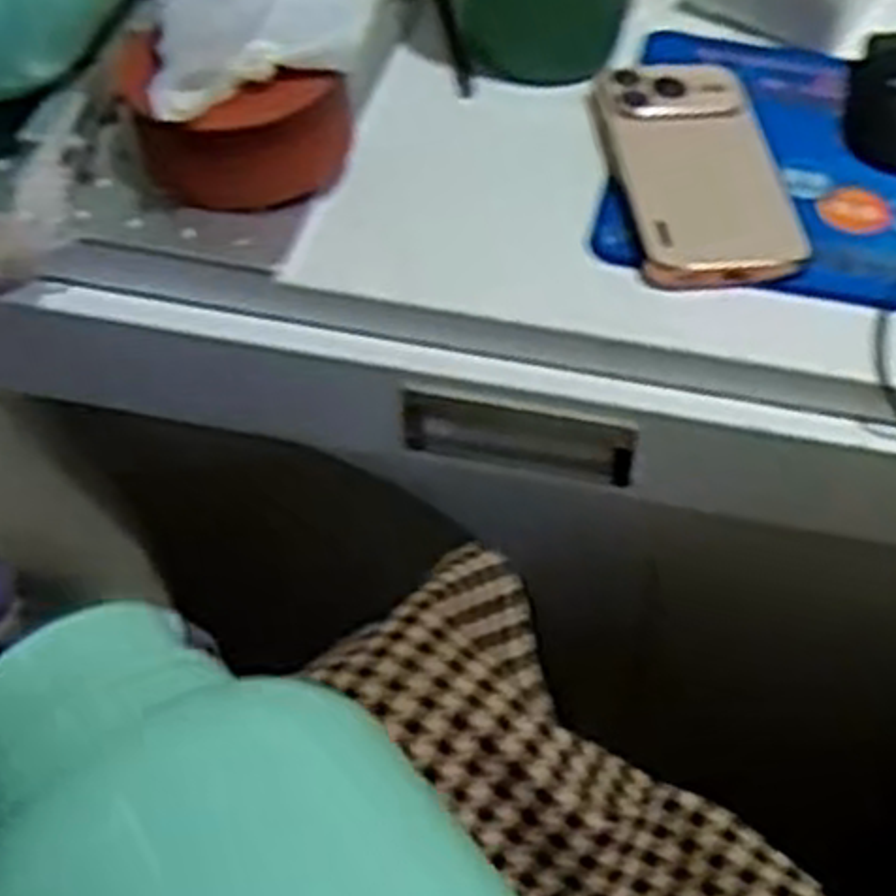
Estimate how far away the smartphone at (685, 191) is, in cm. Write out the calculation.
Edge pixels: (661, 64), (739, 285)
Physical size across the view: about 11.4 cm
Size in pixels = sqrt((739 - 661)^2 + (285 - 64)^2) = 234 px
Focal length: about 1420 px
Distance from the camera = focal length * physical size / size in pixels = 1420 * 11.4 / 234 = 69.2 cm
